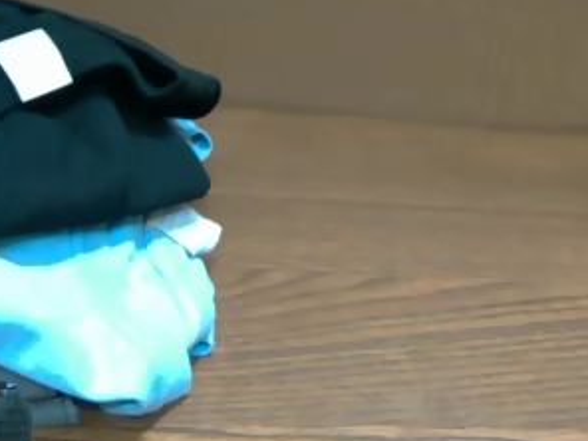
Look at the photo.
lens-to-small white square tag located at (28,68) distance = 31.0 cm
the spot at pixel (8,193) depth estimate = 26.6 cm
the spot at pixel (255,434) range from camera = 30.2 cm
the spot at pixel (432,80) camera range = 60.0 cm
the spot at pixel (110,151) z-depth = 31.6 cm
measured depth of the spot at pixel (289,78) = 59.8 cm
